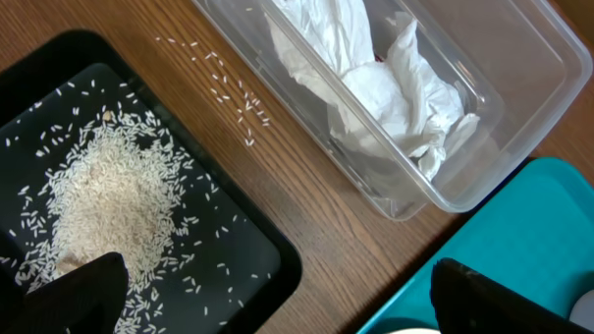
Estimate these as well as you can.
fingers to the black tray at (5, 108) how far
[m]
About 0.298m straight-line.

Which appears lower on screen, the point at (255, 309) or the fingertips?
In the picture, the point at (255, 309) appears lower than the fingertips.

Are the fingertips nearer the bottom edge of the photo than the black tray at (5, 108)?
Yes.

